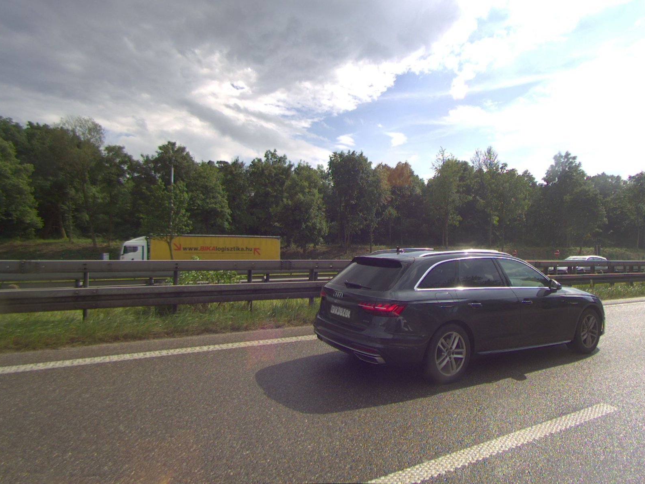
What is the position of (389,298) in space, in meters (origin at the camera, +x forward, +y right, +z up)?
(4.02, 0.69, -0.56)

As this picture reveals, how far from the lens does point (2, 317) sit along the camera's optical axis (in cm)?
651

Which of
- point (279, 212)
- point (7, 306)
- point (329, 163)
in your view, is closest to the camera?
point (7, 306)

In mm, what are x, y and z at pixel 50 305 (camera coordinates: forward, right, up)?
(6009, -3924, -888)

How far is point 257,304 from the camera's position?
785 centimetres

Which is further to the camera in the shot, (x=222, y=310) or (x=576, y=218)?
(x=576, y=218)

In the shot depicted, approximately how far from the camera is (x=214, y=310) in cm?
698

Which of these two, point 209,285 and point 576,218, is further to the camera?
point 576,218

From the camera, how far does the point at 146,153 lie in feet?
197

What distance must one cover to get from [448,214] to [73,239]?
58737 mm

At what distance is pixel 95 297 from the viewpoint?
6.26 metres

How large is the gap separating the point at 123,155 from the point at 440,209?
158 ft

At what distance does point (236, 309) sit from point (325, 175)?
200 ft

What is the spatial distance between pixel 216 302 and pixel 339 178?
181 ft

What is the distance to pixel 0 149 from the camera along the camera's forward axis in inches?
1821

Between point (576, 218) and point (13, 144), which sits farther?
point (576, 218)

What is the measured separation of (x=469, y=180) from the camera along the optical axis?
7758cm

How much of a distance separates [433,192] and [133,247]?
43728 millimetres

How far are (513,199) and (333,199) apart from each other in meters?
28.8

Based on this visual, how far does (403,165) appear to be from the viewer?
246 ft

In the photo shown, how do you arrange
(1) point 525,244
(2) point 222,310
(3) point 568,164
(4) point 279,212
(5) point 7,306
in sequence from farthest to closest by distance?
(3) point 568,164 → (1) point 525,244 → (4) point 279,212 → (2) point 222,310 → (5) point 7,306

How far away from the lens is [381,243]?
2677 inches

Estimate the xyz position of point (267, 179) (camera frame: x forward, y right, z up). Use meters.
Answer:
(60.76, -8.28, 9.03)
